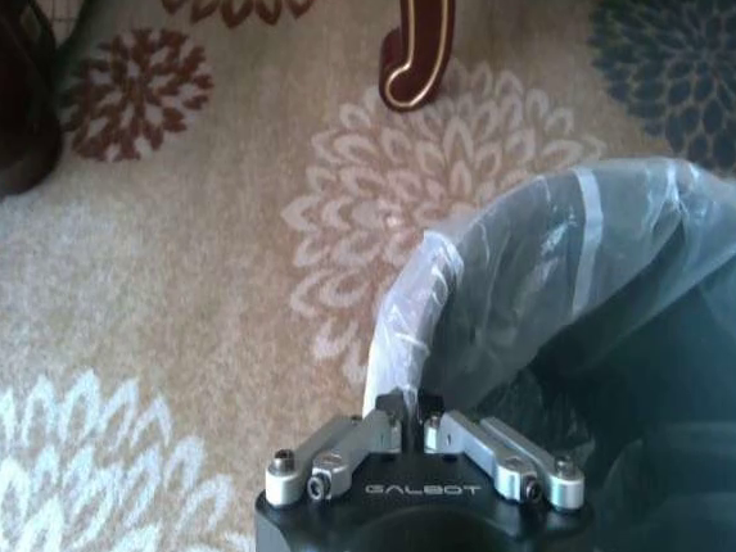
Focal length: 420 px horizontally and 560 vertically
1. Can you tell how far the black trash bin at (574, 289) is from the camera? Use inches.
9.5 in.
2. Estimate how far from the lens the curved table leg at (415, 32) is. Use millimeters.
568 mm.
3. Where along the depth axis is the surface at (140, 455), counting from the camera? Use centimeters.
46.4 cm.
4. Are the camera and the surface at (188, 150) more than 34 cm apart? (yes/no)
Yes.
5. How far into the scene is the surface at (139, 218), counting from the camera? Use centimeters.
57.9 cm.
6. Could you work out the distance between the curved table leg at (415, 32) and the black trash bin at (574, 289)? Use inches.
16.5 in.
